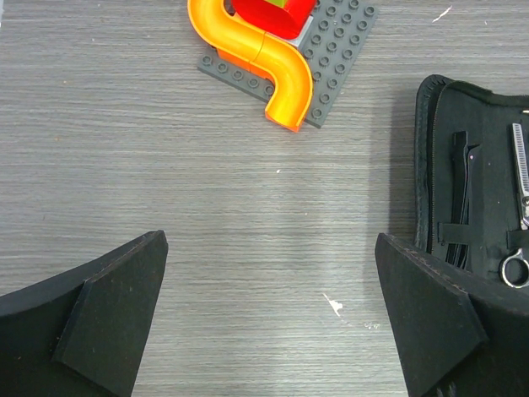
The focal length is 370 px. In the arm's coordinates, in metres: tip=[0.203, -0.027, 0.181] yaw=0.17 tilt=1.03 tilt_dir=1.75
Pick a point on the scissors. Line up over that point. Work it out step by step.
Scissors: at (528, 221)
Spot straight below the gripper: (272, 246)
Error right in the image ≈ 0.223 m
Error up in the image ≈ 0.022 m
Image right, in the arm's axes = (cos(yaw), sin(yaw)) = (cos(0.17), sin(0.17)) = (0.986, 0.169)
Image up, in the arm's axes = (-sin(yaw), cos(yaw)) = (-0.169, 0.986)
Move = error right × image right + error up × image up = 0.223 × (0.986, 0.169) + 0.022 × (-0.169, 0.986) = (0.216, 0.059) m
Goal = tip + move = (0.203, -0.027) + (0.216, 0.059) = (0.419, 0.032) m
Distance to move = √(0.216² + 0.059²) = 0.224 m
Lined up already (within 0.02 m)? 0.224 ≥ 0.02, so no
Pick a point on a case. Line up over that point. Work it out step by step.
Case: at (469, 232)
Spot straight below the gripper: (272, 246)
Error right in the image ≈ 0.158 m
Error up in the image ≈ 0.010 m
Image right, in the arm's axes = (cos(yaw), sin(yaw)) = (cos(0.17), sin(0.17)) = (0.986, 0.169)
Image up, in the arm's axes = (-sin(yaw), cos(yaw)) = (-0.169, 0.986)
Move = error right × image right + error up × image up = 0.158 × (0.986, 0.169) + 0.010 × (-0.169, 0.986) = (0.154, 0.037) m
Goal = tip + move = (0.203, -0.027) + (0.154, 0.037) = (0.357, 0.010) m
Distance to move = √(0.154² + 0.037²) = 0.158 m
Lined up already (within 0.02 m)? 0.158 ≥ 0.02, so no
